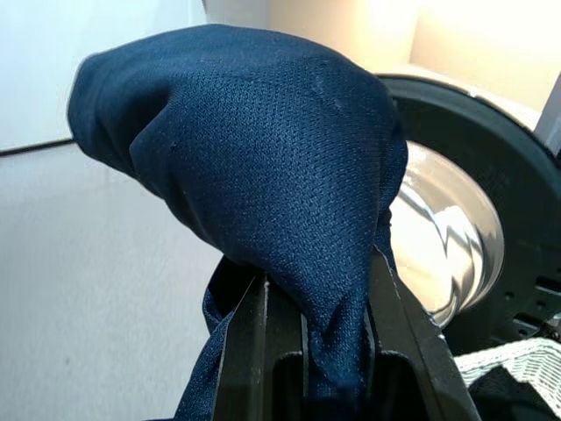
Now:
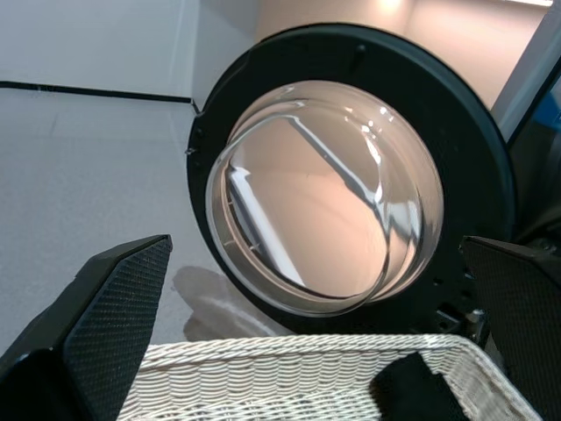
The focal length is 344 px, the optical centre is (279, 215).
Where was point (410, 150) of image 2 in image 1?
[460, 188]
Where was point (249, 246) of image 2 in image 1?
hidden
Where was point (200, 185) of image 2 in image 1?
hidden
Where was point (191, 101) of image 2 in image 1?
hidden
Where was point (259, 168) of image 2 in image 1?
hidden
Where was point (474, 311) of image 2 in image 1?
[554, 317]
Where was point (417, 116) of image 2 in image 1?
[461, 157]
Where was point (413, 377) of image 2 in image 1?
[502, 392]
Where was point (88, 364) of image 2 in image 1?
on the gripper
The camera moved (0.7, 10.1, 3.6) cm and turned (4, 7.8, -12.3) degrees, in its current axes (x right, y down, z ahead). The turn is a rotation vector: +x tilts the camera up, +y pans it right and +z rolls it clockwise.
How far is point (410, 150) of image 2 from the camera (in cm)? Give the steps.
Match in image 1: (460, 188)
Lens distortion: small
Corrected for the turn = (460, 188) rotated by (-4, -7.8, 12.3) degrees = (403, 245)
Parallax in y = 245 − 150 = 95 px
Pixels from centre = 245 − 215 = 30 px
Depth = (focal length × move down − pixels from centre × move ahead) / parallax = (344 × 10.1 − 30 × 3.6) / 95 = (3474.4 − 108) / 95 = 3366.4 / 95 = 35.4 cm
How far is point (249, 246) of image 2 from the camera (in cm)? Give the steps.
Match in image 1: hidden, so can't triangulate
Estimated depth ≈ 46.9 cm
